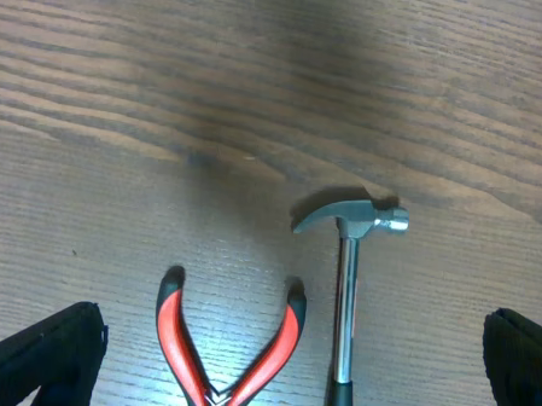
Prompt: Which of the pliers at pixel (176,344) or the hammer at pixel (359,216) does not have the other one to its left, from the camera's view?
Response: the pliers

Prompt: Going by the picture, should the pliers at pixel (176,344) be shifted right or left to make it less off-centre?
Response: right

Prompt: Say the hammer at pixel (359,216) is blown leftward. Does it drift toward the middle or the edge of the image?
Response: the middle

